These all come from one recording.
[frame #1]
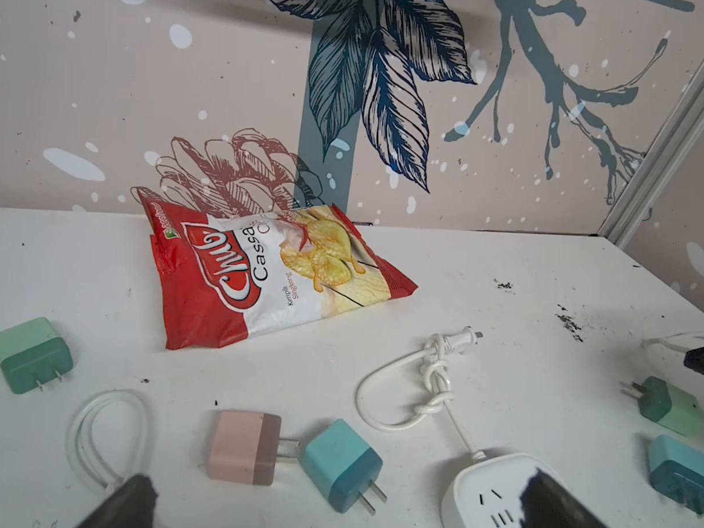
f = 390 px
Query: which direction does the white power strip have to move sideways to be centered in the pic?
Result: Left.
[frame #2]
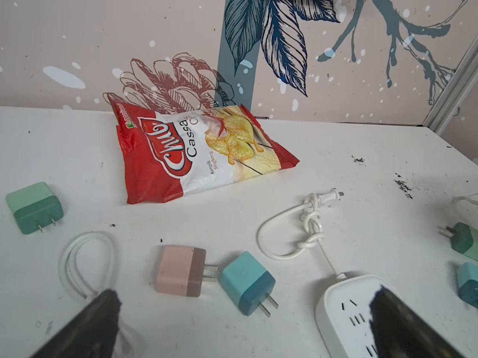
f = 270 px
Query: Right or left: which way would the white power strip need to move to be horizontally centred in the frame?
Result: Left.
